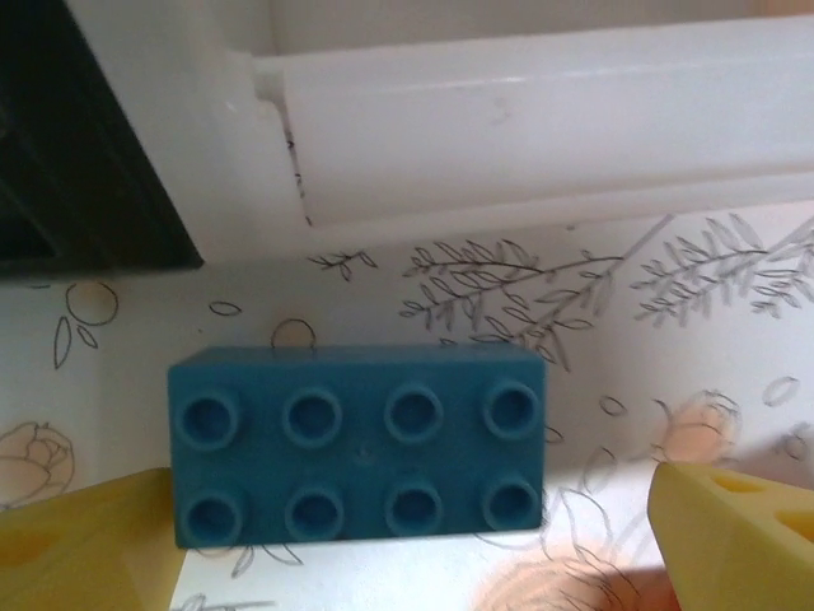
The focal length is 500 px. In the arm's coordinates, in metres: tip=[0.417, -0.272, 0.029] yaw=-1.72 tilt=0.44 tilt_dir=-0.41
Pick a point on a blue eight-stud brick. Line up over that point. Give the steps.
Blue eight-stud brick: pixel (358, 444)
Where the gripper would land: (420, 487)
Gap right in the picture ≈ -0.012 m
Gap up in the picture ≈ 0.012 m
Picture right, in the arm's axes = (cos(yaw), sin(yaw)) = (cos(-1.72), sin(-1.72)) = (-0.149, -0.989)
Picture up, in the arm's axes = (-sin(yaw), cos(yaw)) = (0.989, -0.149)
Move = gap right * picture right + gap up * picture up = -0.012 * (-0.149, -0.989) + 0.012 * (0.989, -0.149) = (0.014, 0.010) m
New position = tip + move = (0.417, -0.272) + (0.014, 0.010) = (0.431, -0.262) m
Length of the move = sqrt(0.014^2 + 0.010^2) = 0.017 m
Lined up before the move (within 0.02 m)? 0.017 < 0.02, so yes
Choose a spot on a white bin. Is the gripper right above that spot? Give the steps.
White bin: pixel (536, 116)
Where the gripper would land: (420, 487)
Gap right in the picture ≈ 0.010 m
Gap up in the picture ≈ 0.058 m
Picture right, in the arm's axes = (cos(yaw), sin(yaw)) = (cos(-1.72), sin(-1.72)) = (-0.149, -0.989)
Picture up, in the arm's axes = (-sin(yaw), cos(yaw)) = (0.989, -0.149)
Move = gap right * picture right + gap up * picture up = 0.010 * (-0.149, -0.989) + 0.058 * (0.989, -0.149) = (0.056, -0.019) m
New position = tip + move = (0.417, -0.272) + (0.056, -0.019) = (0.473, -0.291) m
Length of the move = sqrt(0.056^2 + (-0.019)^2) = 0.059 m
Lined up (within 0.02 m)? 0.059 >= 0.02, so no
